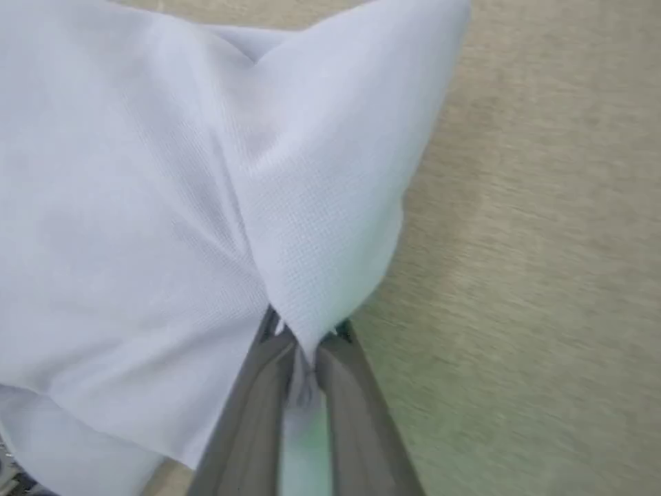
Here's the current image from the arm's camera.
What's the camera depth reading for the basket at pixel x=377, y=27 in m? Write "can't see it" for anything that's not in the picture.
can't see it
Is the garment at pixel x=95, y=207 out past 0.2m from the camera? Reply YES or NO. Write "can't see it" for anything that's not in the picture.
NO
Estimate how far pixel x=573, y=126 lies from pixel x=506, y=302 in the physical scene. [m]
0.076
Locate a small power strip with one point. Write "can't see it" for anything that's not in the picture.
can't see it
